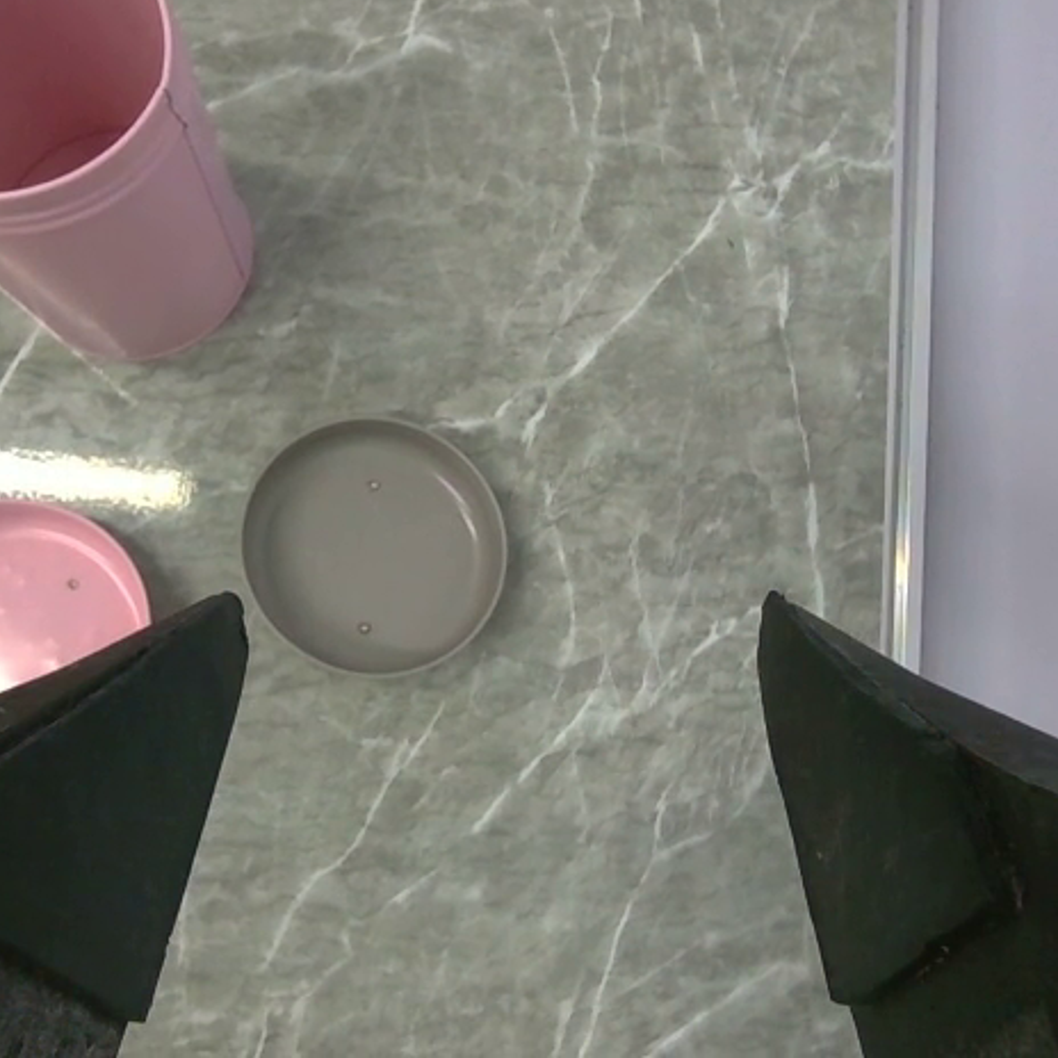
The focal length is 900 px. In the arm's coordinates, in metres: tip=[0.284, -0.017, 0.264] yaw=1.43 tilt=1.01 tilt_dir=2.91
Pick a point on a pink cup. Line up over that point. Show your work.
Pink cup: pixel (17, 101)
Spot straight below the gripper: (440, 621)
Error right in the picture: about -0.172 m
Error up in the picture: about 0.202 m
Picture right, in the arm's axes = (cos(yaw), sin(yaw)) = (cos(1.43), sin(1.43)) = (0.140, 0.990)
Picture up, in the arm's axes = (-sin(yaw), cos(yaw)) = (-0.990, 0.140)
Move = error right * picture right + error up * picture up = -0.172 * (0.140, 0.990) + 0.202 * (-0.990, 0.140) = (-0.224, -0.142) m
Target = tip + move = (0.284, -0.017) + (-0.224, -0.142) = (0.060, -0.159) m
Distance to move = sqrt((-0.224)^2 + (-0.142)^2) = 0.265 m
Lined up already (within 0.02 m)? 0.265 >= 0.02, so no
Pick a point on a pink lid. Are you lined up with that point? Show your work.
Pink lid: pixel (1, 591)
Spot straight below the gripper: (440, 621)
Error right in the picture: about -0.182 m
Error up in the picture: about 0.012 m
Picture right, in the arm's axes = (cos(yaw), sin(yaw)) = (cos(1.43), sin(1.43)) = (0.140, 0.990)
Picture up, in the arm's axes = (-sin(yaw), cos(yaw)) = (-0.990, 0.140)
Move = error right * picture right + error up * picture up = -0.182 * (0.140, 0.990) + 0.012 * (-0.990, 0.140) = (-0.037, -0.179) m
Target = tip + move = (0.284, -0.017) + (-0.037, -0.179) = (0.247, -0.196) m
Distance to move = sqrt((-0.037)^2 + (-0.179)^2) = 0.183 m
Lined up (within 0.02 m)? 0.183 >= 0.02, so no
